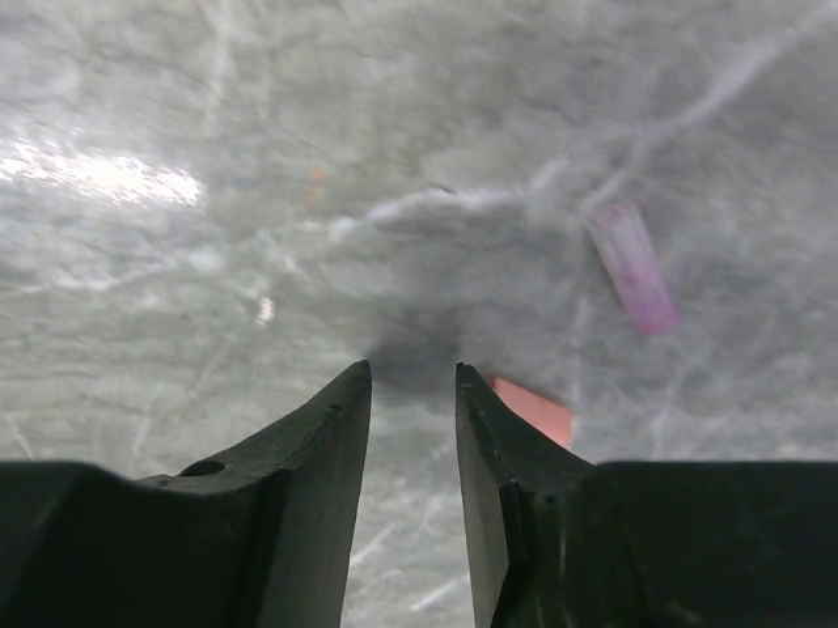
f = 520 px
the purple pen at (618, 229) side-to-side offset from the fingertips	2.2 inches to the right
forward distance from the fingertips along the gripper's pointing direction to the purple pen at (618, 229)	0.9 inches
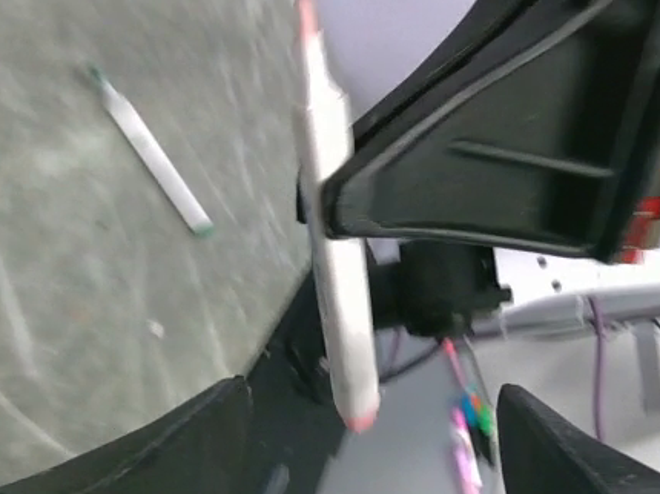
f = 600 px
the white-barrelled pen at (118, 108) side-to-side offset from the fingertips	6.0 inches to the left
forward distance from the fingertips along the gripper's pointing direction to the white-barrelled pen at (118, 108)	8.7 inches
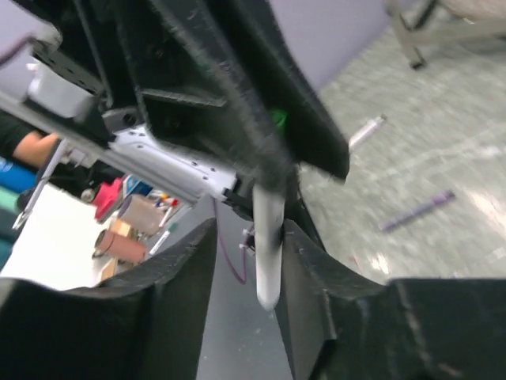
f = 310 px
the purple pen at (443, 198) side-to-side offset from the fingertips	9.9 inches to the right
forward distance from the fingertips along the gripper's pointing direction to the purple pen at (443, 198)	6.8 inches
